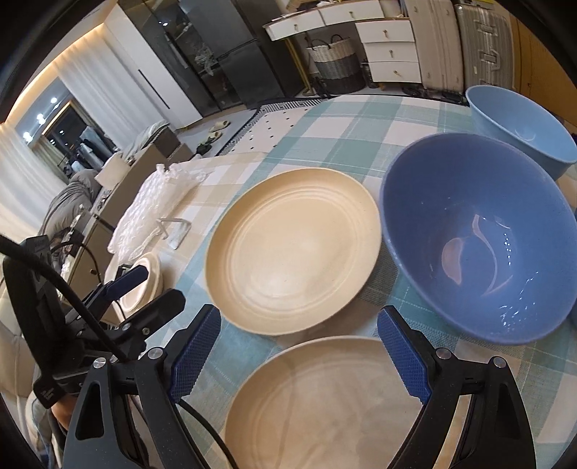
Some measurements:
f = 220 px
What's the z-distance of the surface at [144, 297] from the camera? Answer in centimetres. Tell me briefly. From the viewpoint of this photo, the surface at [144, 297] is 40.6 cm away.
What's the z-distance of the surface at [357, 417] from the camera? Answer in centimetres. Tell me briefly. From the viewpoint of this photo, the surface at [357, 417] is 14.0 cm away.
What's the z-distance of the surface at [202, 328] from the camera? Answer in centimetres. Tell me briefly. From the viewpoint of this photo, the surface at [202, 328] is 9.0 cm away.
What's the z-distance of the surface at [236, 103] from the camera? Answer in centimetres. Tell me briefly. From the viewpoint of this photo, the surface at [236, 103] is 209.8 cm away.
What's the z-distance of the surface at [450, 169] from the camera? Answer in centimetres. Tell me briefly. From the viewpoint of this photo, the surface at [450, 169] is 16.4 cm away.
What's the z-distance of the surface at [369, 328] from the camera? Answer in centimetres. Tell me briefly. From the viewpoint of this photo, the surface at [369, 328] is 18.8 cm away.
